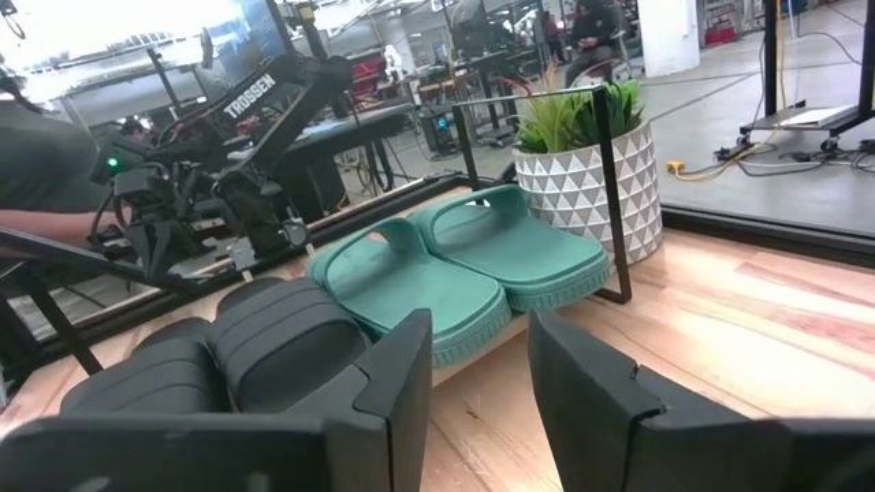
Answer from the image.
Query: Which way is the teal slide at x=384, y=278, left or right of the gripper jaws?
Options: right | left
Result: left
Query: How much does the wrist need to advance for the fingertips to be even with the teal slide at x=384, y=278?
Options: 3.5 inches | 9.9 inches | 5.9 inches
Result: 9.9 inches
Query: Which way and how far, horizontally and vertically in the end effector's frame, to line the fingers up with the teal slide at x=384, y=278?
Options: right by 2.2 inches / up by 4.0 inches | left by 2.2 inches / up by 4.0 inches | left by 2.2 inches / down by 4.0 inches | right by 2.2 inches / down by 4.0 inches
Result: left by 2.2 inches / down by 4.0 inches
